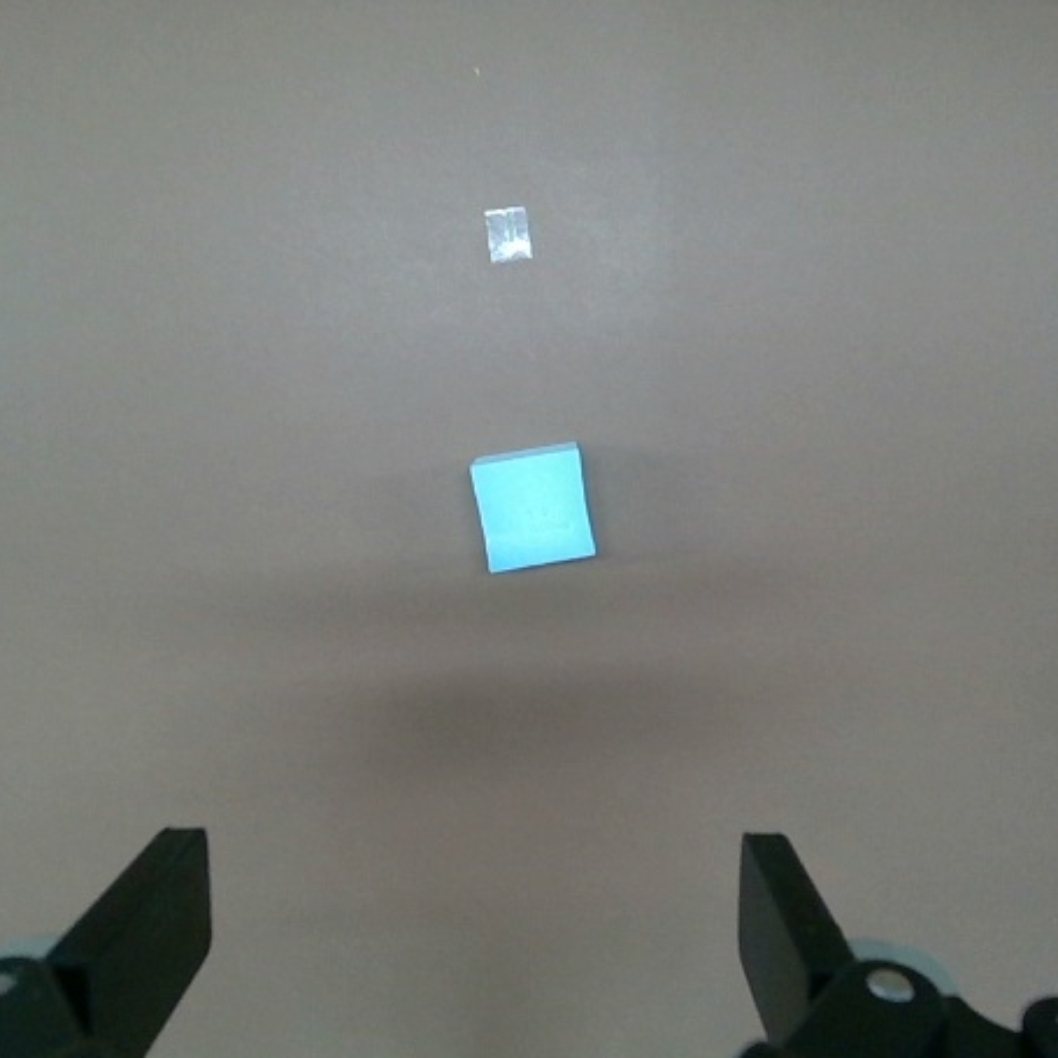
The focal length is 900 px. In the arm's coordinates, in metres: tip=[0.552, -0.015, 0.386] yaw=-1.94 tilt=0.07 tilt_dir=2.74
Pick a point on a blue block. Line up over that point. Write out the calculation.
Blue block: at (531, 489)
Going straight down, the gripper lands at: (518, 526)
Error right in the picture ≈ 0.008 m
Error up in the picture ≈ 0.020 m
Picture right, in the arm's axes = (cos(yaw), sin(yaw)) = (cos(-1.94), sin(-1.94)) = (-0.361, -0.933)
Picture up, in the arm's axes = (-sin(yaw), cos(yaw)) = (0.933, -0.361)
Move = error right × picture right + error up × picture up = 0.008 × (-0.361, -0.933) + 0.020 × (0.933, -0.361) = (0.016, -0.015) m
Goal = tip + move = (0.552, -0.015) + (0.016, -0.015) = (0.568, -0.030) m
Length of the move = √(0.016² + (-0.015)²) = 0.022 m
Lined up before the move (within 0.02 m)? 0.022 ≥ 0.02, so no
